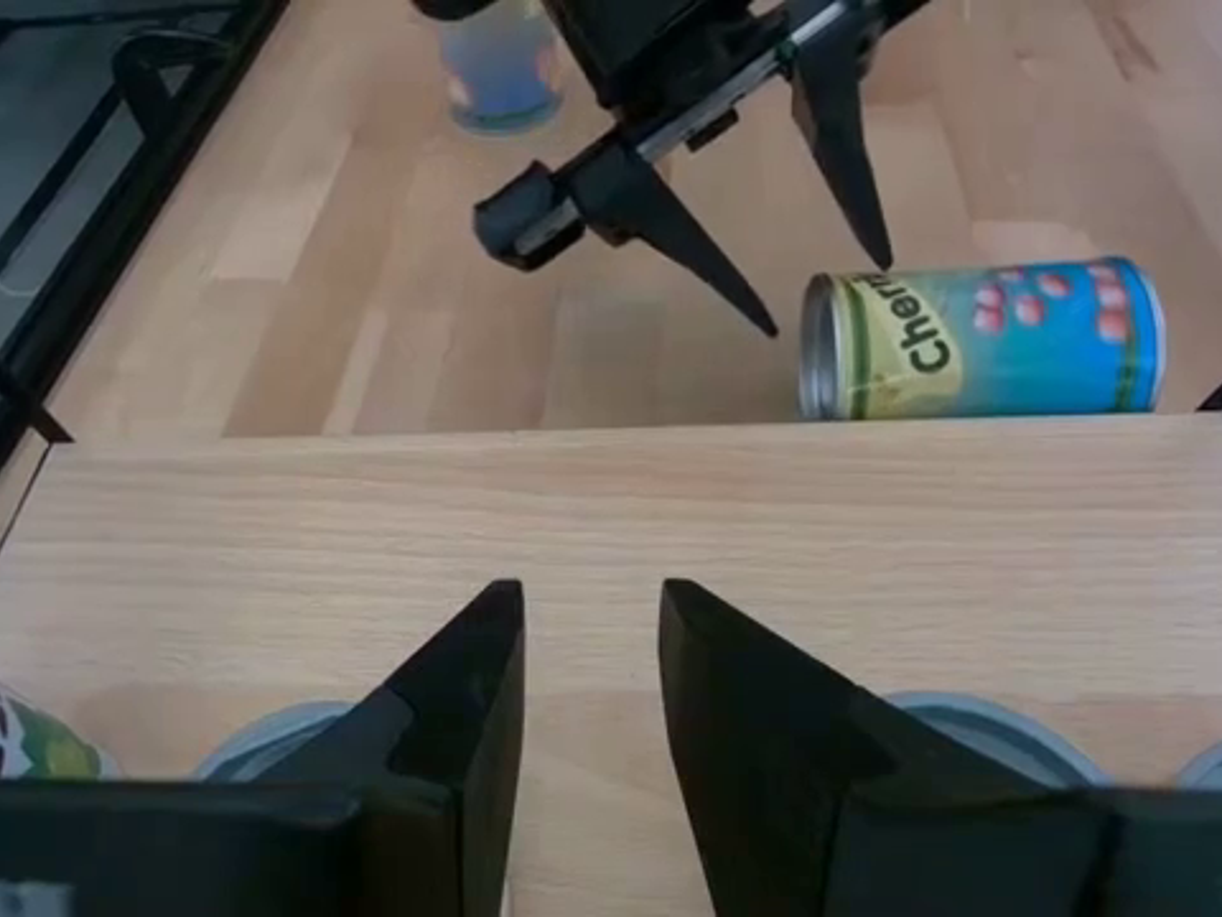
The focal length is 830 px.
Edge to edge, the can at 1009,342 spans five centimetres.
